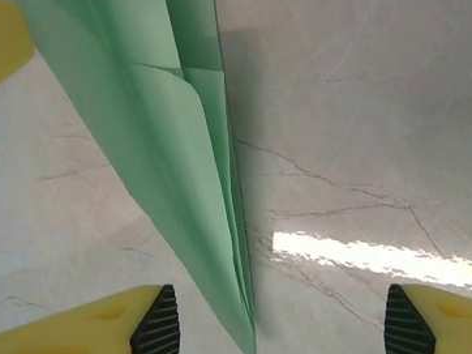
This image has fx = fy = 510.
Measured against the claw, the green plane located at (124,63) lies left.
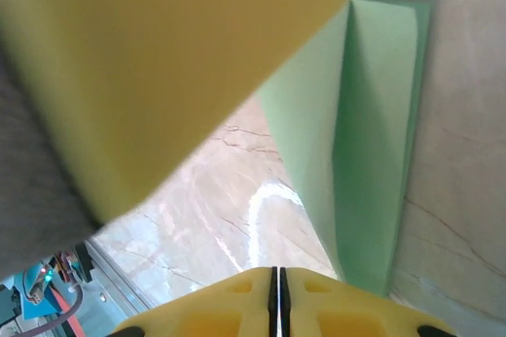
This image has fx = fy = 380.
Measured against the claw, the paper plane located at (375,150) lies right.
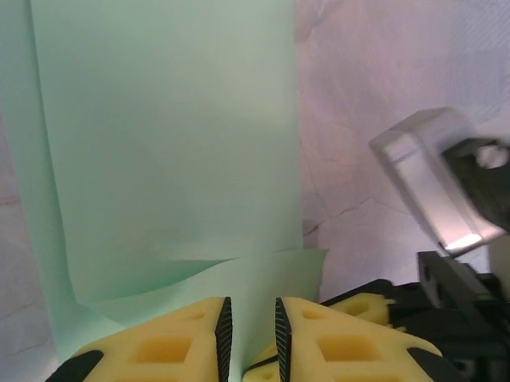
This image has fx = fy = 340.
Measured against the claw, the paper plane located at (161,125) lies left.
